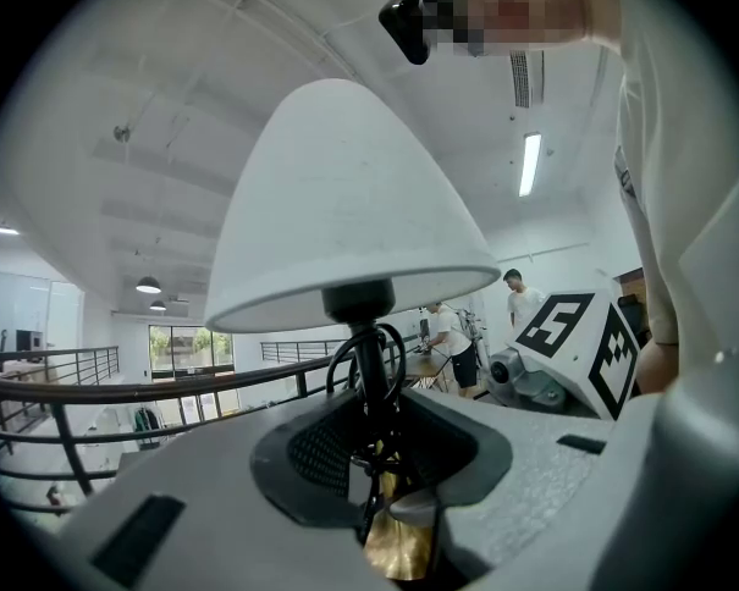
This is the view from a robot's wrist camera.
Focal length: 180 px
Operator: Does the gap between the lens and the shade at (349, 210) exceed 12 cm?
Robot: No
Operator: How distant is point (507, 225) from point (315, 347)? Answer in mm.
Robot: Just about 5798 mm.
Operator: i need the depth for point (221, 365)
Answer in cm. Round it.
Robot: Close to 553 cm.
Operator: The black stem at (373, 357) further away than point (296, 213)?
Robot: Yes
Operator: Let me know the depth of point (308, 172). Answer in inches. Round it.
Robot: About 3 in from the camera.
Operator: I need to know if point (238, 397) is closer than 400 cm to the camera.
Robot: No
